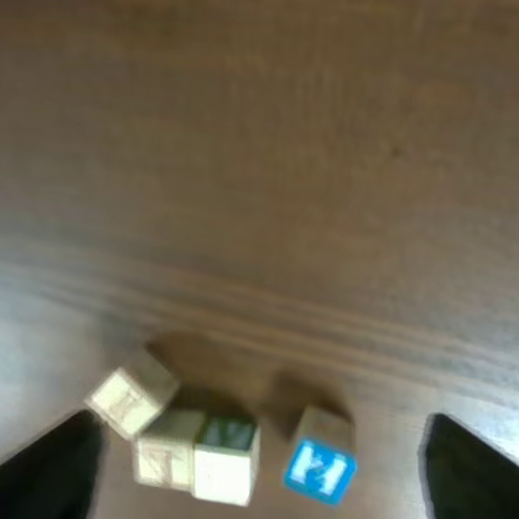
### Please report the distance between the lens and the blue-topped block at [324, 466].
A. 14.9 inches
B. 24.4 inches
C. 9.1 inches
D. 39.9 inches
C. 9.1 inches

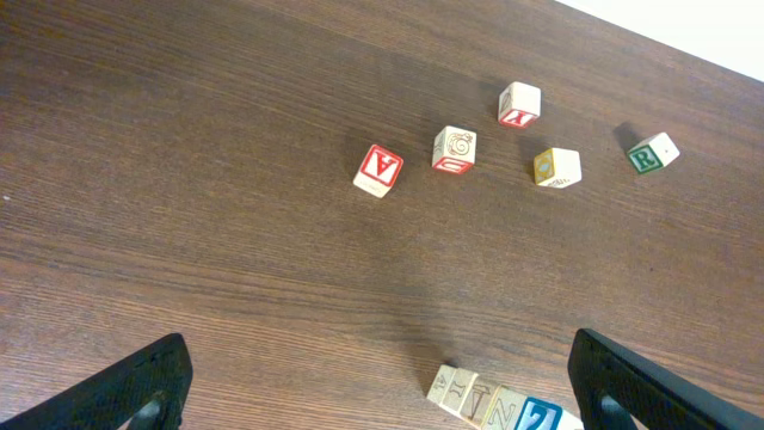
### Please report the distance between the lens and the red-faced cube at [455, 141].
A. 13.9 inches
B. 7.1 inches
A. 13.9 inches

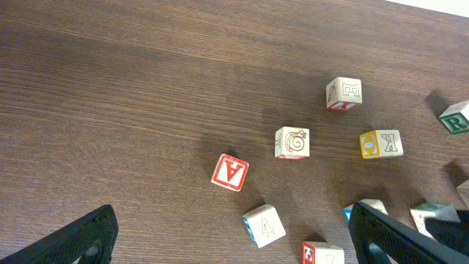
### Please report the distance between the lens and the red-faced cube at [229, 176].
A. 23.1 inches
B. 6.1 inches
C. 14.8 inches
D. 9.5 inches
D. 9.5 inches

